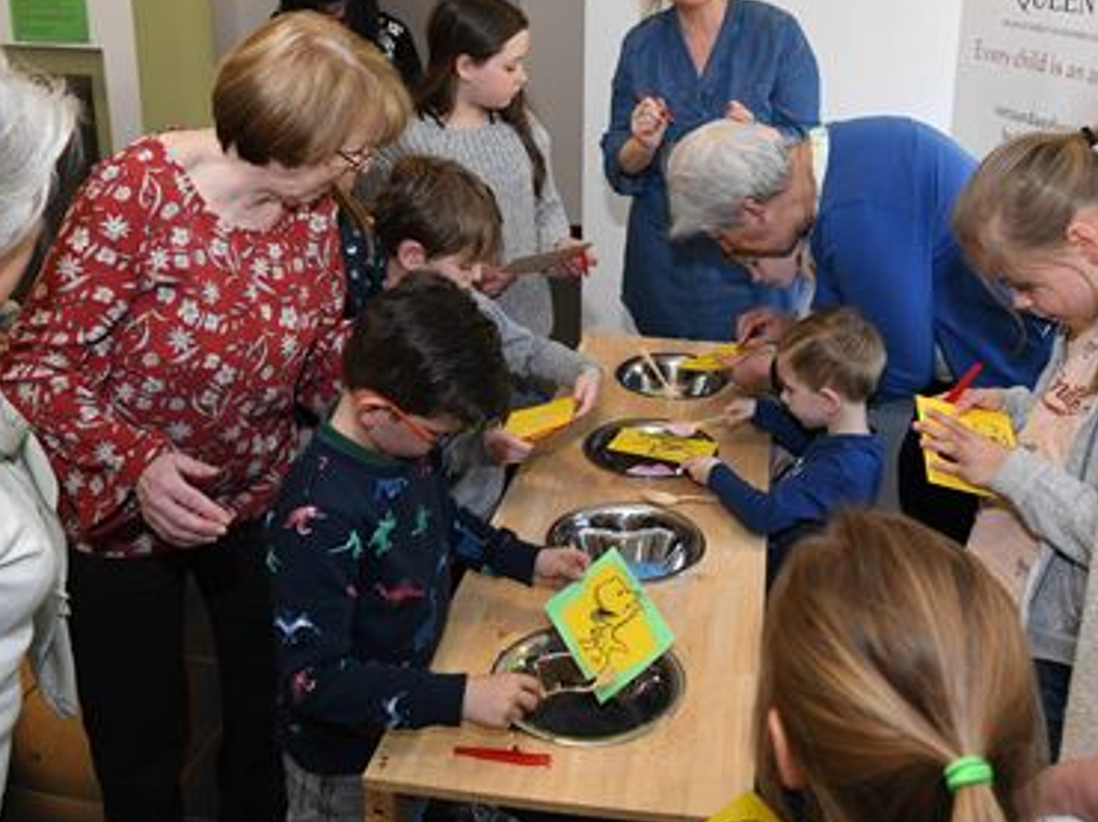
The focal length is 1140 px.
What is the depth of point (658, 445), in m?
2.189
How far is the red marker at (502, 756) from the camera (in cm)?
136.6
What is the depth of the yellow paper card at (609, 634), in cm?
148.9
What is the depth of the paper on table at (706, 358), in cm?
265.9
